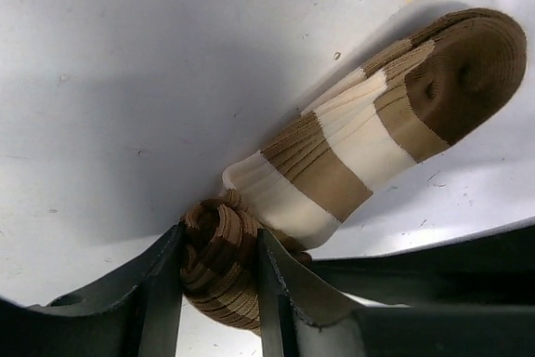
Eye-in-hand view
Work out how far the gripper fingertips are from the brown striped sock at [438, 82]. 106 millimeters.
